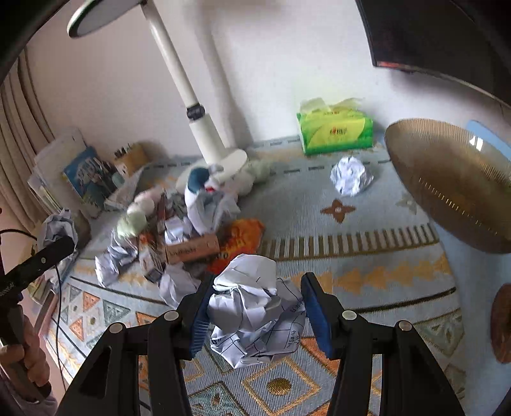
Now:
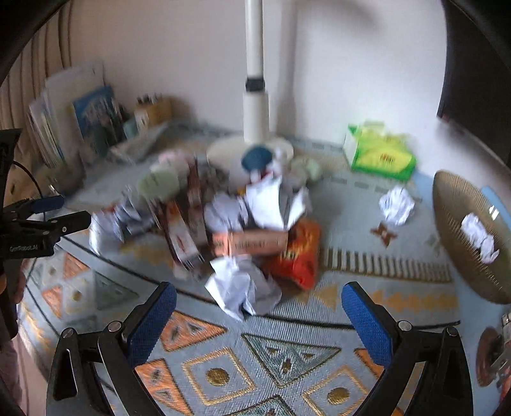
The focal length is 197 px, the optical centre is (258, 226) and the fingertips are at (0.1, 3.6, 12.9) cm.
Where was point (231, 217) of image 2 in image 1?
[179, 234]
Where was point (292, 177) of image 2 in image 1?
[230, 184]
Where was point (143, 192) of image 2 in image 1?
[120, 232]
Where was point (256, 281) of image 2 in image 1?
[177, 280]
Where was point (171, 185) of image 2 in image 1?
[138, 221]
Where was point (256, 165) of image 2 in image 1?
[194, 186]
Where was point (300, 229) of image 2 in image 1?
[234, 230]
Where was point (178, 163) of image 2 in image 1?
[143, 202]
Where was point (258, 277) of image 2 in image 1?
[182, 277]
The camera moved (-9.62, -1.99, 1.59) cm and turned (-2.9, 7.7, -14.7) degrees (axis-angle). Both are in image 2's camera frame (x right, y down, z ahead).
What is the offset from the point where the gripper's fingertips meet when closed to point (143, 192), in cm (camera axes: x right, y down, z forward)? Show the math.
In image 1: (120, 232)
Lens distortion: too large to triangulate
Depth ≈ 19.0 cm
Right of the camera ≈ -12.8 cm
Down from the camera ≈ -3.7 cm
From the fingertips = (right, down, depth) − fingertips = (-12.8, -3.7, 19.0) − (0.1, 3.6, 12.9) = (-12.9, -7.3, 6.1) cm
If I closed now, would that point be between the fingertips? no
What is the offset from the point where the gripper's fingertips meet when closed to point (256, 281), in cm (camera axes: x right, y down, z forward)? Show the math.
In image 1: (177, 280)
Lens distortion: small
Corrected for the turn = (177, 280) rotated by (2.9, -7.7, 14.7) degrees = (135, 246)
Shift in x = 135 − 256 = -121 px
Pixels from centre = 135 − 258 = -123 px
Depth = (focal length × move right − pixels from centre × move ahead) ÷ shift = (197 × (-9.62) − (-123) × 1.59) ÷ (-121) = (-1895.14 − (-195.57)) ÷ (-121) = -1699.57 ÷ (-121) = 14.0 cm
Right of the camera = (x − centre x) × depth ÷ focal length = (256 − 258) × 14.0 ÷ 197 = -0.1 cm
Down from the camera = (y − centre y) × depth ÷ focal length = (281 − 226) × 14.0 ÷ 197 = 3.9 cm
From the fingertips = (right, down, depth) − fingertips = (-0.1, 3.9, 14.0) − (0.1, 3.6, 12.9) = (-0.2, 0.3, 1.1) cm
If I closed now, would that point be between the fingertips? maybe
